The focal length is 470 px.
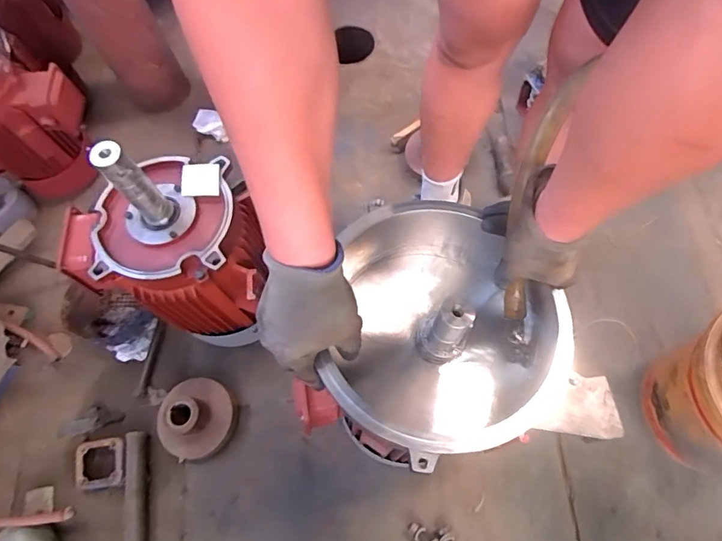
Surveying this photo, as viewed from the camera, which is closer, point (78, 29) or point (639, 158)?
point (639, 158)

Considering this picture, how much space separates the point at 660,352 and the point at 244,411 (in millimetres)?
940

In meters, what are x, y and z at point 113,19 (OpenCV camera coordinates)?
(-0.545, -0.555, 1.163)

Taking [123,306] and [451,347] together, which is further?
[123,306]

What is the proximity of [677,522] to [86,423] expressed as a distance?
4.255ft

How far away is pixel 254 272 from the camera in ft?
2.738

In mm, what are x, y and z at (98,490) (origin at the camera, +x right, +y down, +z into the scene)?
(-554, 471, 1037)

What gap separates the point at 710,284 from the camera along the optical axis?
1099 millimetres

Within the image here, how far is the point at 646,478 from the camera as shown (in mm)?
896

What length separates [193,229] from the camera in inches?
31.32

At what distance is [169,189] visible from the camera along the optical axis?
816 mm

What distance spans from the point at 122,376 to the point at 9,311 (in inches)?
13.43

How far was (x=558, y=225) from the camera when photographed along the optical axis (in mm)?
422

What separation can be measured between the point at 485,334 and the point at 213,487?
0.722 meters

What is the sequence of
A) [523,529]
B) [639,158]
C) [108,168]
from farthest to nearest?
[523,529] → [108,168] → [639,158]

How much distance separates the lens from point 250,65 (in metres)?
0.333

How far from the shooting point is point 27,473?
1.097 meters

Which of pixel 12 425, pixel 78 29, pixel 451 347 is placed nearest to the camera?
pixel 451 347

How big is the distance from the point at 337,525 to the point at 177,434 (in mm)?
374

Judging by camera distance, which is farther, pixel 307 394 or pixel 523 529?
pixel 523 529

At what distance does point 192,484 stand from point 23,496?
1.254ft

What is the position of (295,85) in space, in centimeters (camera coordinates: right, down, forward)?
(-4.4, -12.8, 34.9)

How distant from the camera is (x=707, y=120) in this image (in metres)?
0.242
